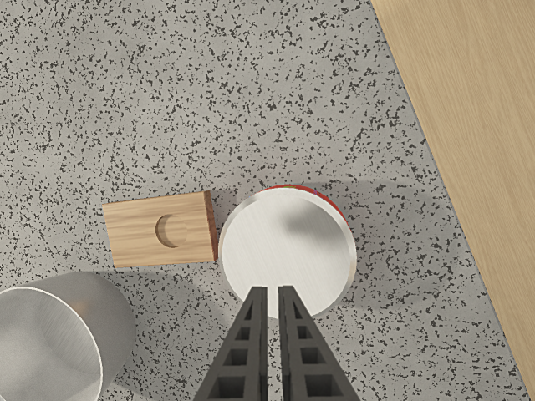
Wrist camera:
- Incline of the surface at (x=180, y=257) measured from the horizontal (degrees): 0 deg
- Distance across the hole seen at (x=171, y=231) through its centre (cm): 2.5 cm
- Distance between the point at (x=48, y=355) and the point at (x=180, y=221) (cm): 18.2 cm
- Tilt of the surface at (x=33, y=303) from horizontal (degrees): 80 deg
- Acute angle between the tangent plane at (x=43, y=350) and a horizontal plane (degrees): 80 deg
